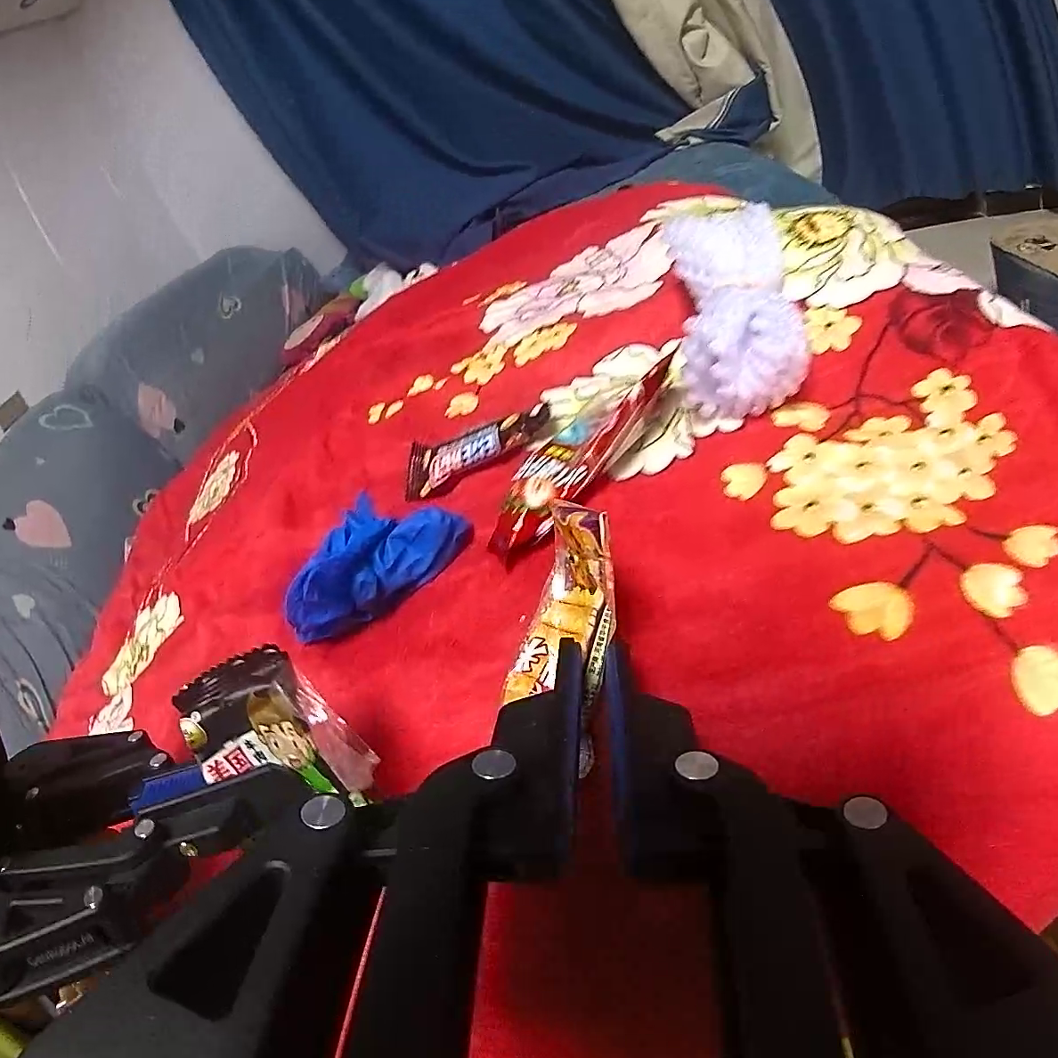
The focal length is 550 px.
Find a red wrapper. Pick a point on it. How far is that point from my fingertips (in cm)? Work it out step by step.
Where the fingertips would meet: pixel (597, 672), depth ≈ 12.9 cm
Red wrapper: pixel (604, 428), depth ≈ 20.3 cm
Forward = object depth - fingertip depth = 20.3 - 12.9 = 7.4 cm
Right of the fingertips ≈ 0.3 cm
Down from the fingertips ≈ -7.1 cm
Total distance = √(forward² + right² + down²) = √(7.4² + 0.3² + (-7.1)²) = 10.3 cm
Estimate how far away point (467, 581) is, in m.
0.197
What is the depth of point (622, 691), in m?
0.101
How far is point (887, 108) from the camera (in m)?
1.130
